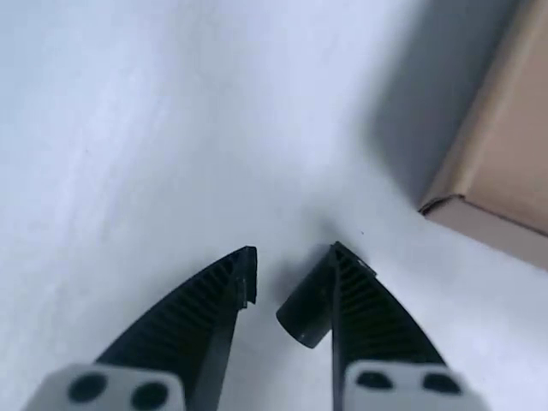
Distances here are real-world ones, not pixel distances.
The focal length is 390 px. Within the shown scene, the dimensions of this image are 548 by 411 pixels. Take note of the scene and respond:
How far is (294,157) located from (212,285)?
62 millimetres

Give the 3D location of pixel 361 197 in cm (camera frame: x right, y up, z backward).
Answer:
(3.1, 0.3, -14.7)

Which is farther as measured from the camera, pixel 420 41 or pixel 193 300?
pixel 420 41

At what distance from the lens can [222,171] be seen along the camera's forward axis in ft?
0.51

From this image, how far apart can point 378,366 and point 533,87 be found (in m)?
0.11

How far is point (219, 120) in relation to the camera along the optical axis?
0.511 feet

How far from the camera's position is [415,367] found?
8.2cm

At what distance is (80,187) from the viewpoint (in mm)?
167

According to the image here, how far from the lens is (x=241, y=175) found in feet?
0.50

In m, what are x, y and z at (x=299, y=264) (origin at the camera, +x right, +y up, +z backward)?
(0.007, -0.023, -0.149)

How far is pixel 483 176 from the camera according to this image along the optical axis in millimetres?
134

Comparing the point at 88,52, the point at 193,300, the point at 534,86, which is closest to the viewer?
the point at 193,300

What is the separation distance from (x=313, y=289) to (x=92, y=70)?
0.440ft

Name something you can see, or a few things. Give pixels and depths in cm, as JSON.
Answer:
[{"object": "cardboard box", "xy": [496, 145], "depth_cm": 13.4}, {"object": "black sleeve", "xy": [304, 317], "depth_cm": 13.4}, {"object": "worktop", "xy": [128, 128], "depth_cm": 16.4}]

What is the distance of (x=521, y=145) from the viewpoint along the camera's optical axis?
13.3cm

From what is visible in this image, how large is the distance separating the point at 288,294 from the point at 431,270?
2.10 inches

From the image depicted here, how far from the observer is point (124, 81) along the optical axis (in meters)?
0.17

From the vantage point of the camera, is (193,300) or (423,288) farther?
(423,288)
